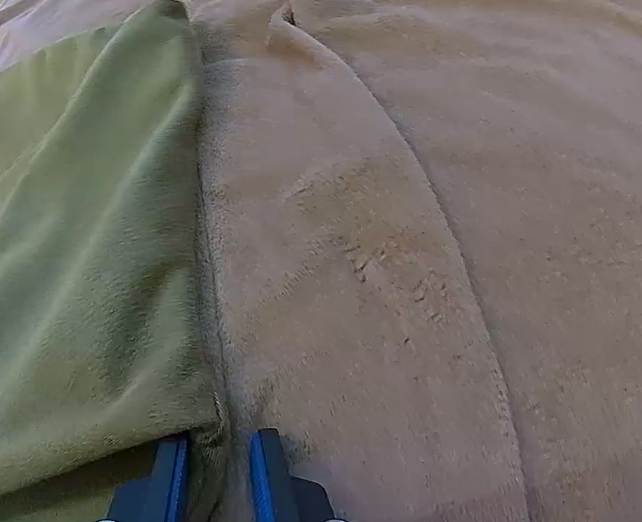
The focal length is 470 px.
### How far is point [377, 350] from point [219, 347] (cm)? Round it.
4 cm

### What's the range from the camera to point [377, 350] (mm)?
121 mm

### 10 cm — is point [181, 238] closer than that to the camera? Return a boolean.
False

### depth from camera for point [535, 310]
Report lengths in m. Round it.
0.12 m

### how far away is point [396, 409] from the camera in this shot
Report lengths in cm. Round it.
11 cm

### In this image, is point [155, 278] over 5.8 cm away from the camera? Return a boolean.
True

